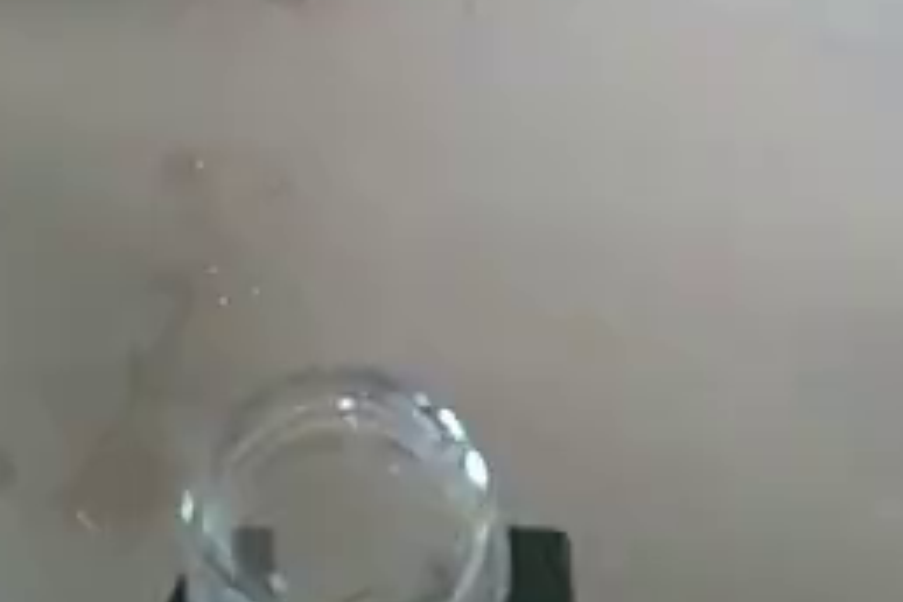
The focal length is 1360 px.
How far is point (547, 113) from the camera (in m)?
0.319
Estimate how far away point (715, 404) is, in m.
0.290
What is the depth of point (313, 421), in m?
0.133
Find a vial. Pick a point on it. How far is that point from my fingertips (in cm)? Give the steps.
Where the fingertips would meet: pixel (389, 600), depth ≈ 15.6 cm
Vial: pixel (344, 533), depth ≈ 12.8 cm
Forward = object depth − fingertip depth = 12.8 − 15.6 = -2.8 cm
Right of the fingertips ≈ -0.3 cm
Down from the fingertips ≈ -1.5 cm
Distance = √(forward² + right² + down²) = √((-2.8)² + (-0.3)² + (-1.5)²) = 3.2 cm
